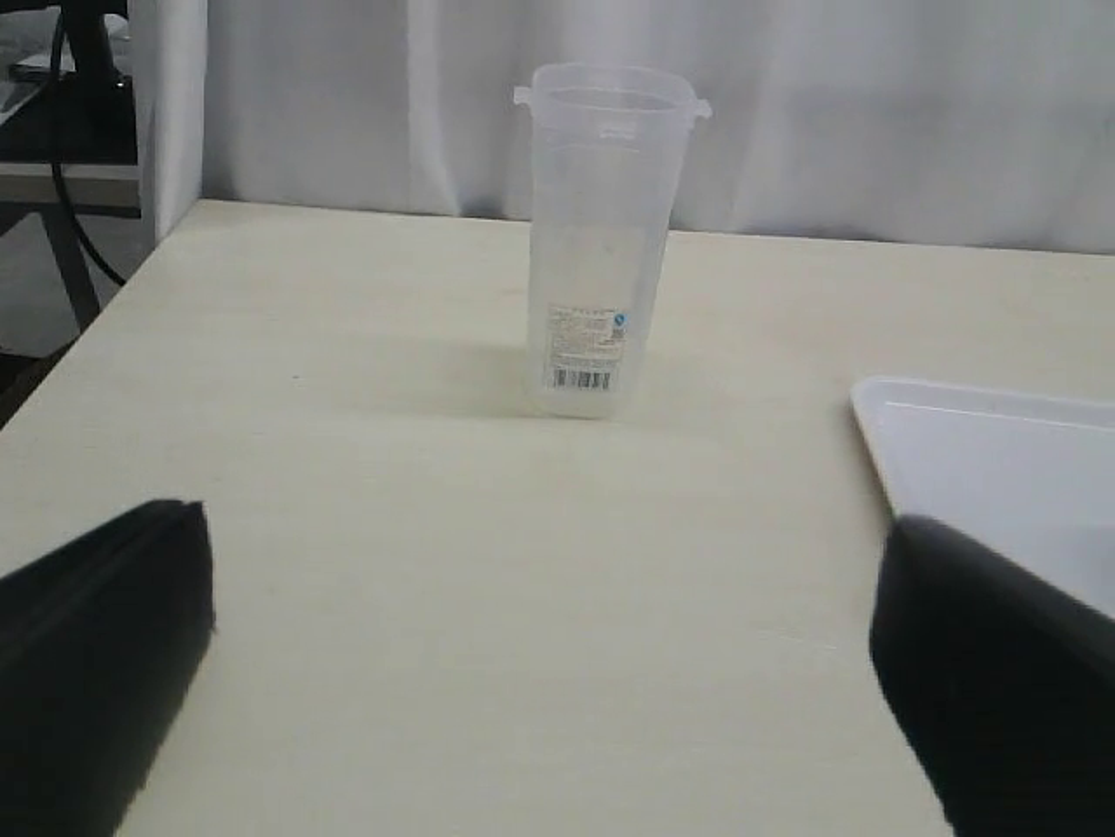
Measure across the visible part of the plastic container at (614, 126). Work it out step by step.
Actual size ≈ 17.7 cm
Opposite edges: (612, 68), (612, 414)
Size in the image = 414 − 68 = 346 px
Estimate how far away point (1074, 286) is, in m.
0.648
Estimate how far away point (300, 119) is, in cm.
63.3
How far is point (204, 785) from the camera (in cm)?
27.9
